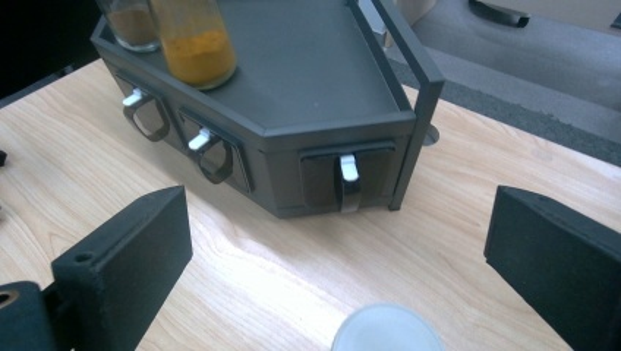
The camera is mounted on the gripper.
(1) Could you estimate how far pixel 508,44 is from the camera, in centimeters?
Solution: Somewhere near 173.4 centimeters.
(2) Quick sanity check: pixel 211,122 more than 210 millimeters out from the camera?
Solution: Yes
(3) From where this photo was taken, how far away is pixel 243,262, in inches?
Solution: The depth is 12.6 inches.
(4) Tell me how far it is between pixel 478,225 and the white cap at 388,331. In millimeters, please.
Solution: Best guess: 233 millimeters.
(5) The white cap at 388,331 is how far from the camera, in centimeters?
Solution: 15.7 centimeters from the camera.
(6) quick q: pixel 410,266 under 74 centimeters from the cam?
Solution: Yes
